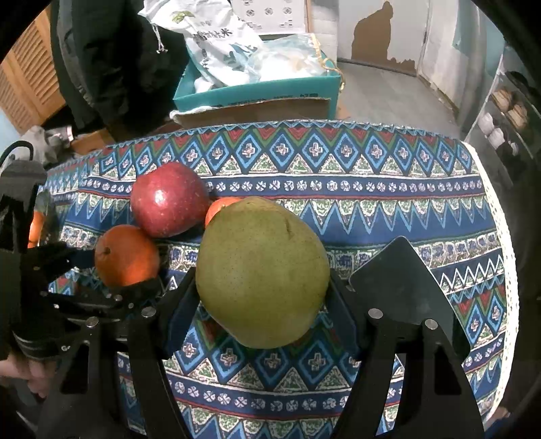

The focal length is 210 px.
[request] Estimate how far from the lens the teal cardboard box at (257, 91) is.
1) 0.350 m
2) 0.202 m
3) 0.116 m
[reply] 1
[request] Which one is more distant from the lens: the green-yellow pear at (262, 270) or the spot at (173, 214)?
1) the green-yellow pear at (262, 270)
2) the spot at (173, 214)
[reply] 2
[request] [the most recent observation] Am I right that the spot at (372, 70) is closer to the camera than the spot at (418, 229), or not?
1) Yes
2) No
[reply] 2
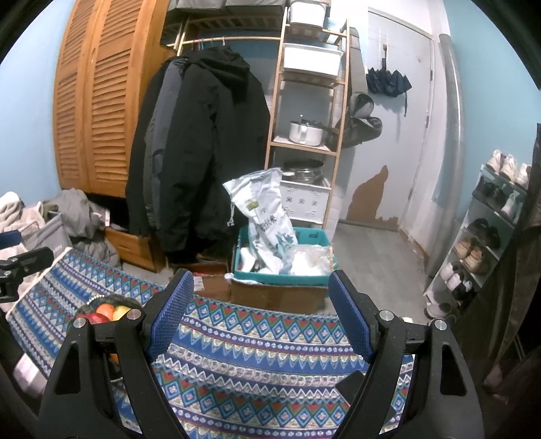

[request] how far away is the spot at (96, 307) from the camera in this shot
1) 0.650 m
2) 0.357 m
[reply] 2
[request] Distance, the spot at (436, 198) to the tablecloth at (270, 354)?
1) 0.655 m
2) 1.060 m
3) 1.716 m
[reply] 3
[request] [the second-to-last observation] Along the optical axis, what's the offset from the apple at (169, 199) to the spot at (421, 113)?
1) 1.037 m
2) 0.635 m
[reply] 2
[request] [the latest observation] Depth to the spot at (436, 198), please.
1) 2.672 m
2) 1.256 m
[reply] 2
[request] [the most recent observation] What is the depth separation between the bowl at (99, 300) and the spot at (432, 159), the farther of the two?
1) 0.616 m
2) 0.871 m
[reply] 2
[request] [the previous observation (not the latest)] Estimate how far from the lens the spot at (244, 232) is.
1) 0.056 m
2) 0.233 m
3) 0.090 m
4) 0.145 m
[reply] 3
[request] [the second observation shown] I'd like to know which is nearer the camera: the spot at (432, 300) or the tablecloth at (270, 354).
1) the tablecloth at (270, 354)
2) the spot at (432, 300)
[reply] 1
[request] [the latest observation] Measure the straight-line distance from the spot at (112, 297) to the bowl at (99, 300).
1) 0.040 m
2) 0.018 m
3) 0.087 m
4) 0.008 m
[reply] 1
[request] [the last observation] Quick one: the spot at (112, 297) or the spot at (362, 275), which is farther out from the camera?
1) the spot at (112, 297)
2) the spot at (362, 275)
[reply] 2
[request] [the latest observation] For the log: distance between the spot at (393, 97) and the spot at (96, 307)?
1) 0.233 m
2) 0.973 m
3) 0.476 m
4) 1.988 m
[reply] 4
